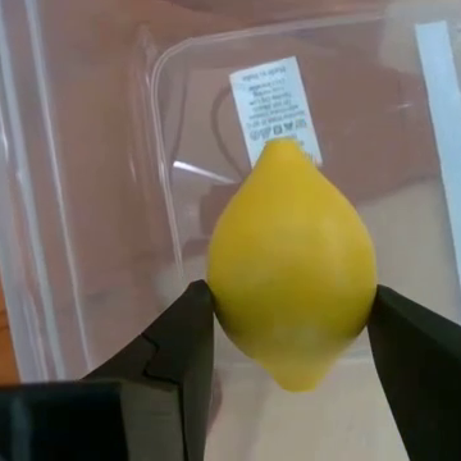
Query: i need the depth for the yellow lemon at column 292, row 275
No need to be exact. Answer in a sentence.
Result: Measured from the camera, the yellow lemon at column 292, row 275 is 92mm away.
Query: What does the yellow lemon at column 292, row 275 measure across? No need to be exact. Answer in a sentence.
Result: The yellow lemon at column 292, row 275 is roughly 44mm across.
